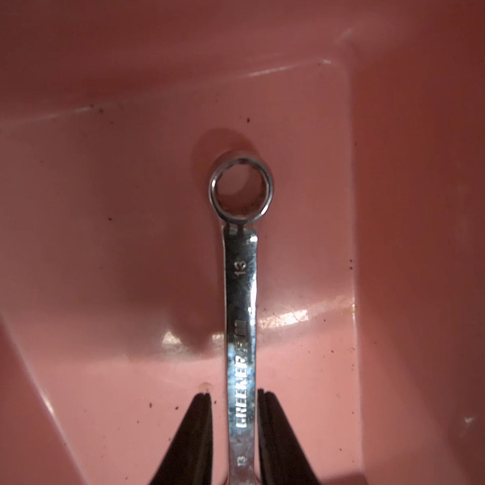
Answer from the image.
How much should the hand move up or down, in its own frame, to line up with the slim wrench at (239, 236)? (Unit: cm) 5.0 centimeters up
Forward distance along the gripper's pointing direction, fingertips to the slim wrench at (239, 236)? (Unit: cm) 2.2 centimeters
